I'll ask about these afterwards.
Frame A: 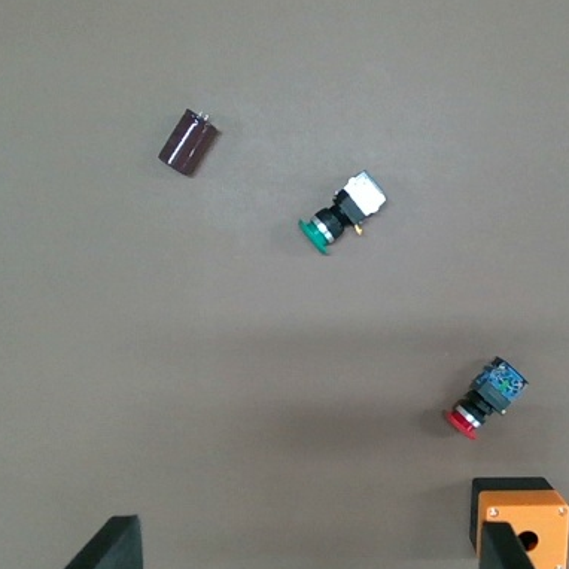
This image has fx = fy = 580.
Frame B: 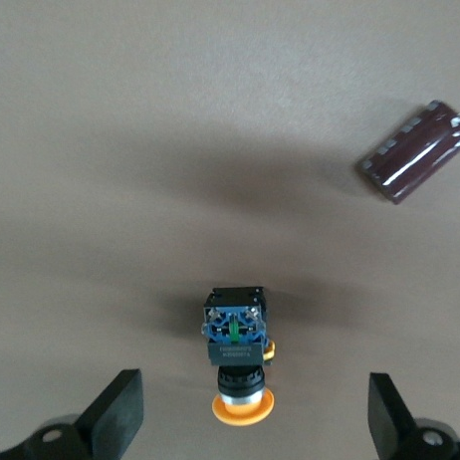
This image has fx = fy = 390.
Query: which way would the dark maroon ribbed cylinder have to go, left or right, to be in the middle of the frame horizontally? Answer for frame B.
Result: left
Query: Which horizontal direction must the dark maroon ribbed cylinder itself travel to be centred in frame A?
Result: right
